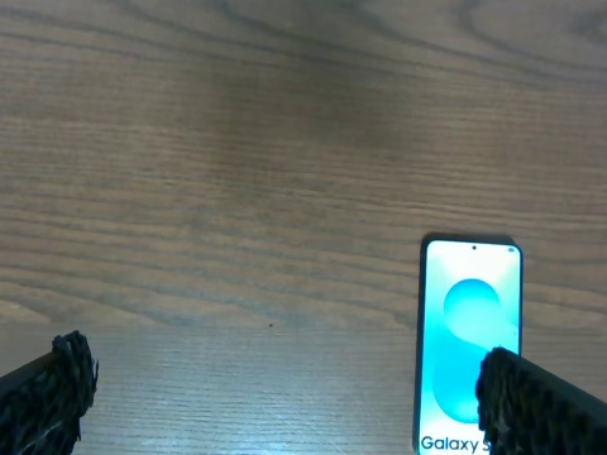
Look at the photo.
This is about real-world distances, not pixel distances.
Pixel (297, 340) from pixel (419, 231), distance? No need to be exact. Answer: Around 5 in
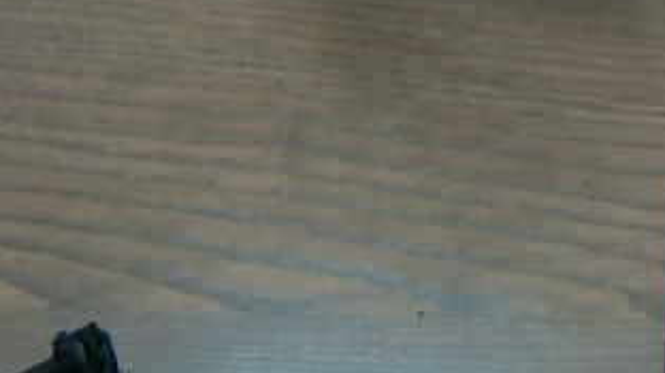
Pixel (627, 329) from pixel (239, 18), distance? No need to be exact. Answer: Around 8 in
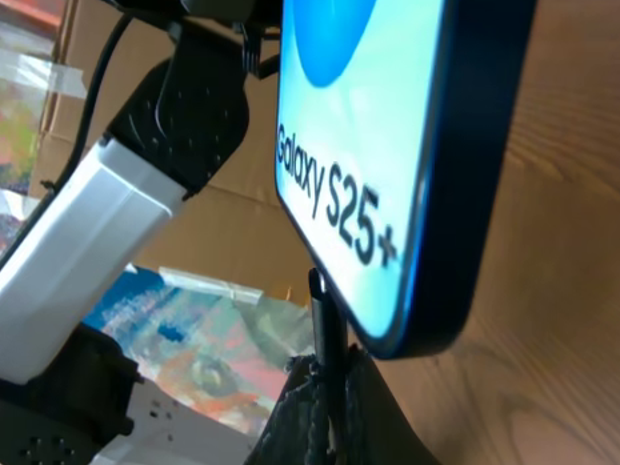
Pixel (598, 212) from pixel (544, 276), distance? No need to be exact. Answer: Around 3 in
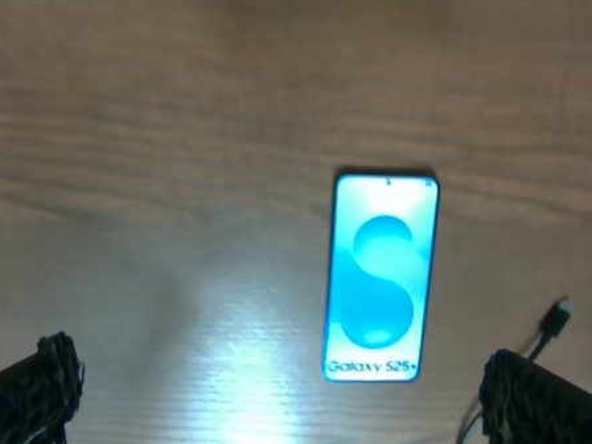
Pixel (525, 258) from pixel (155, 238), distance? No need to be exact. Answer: Around 11 in
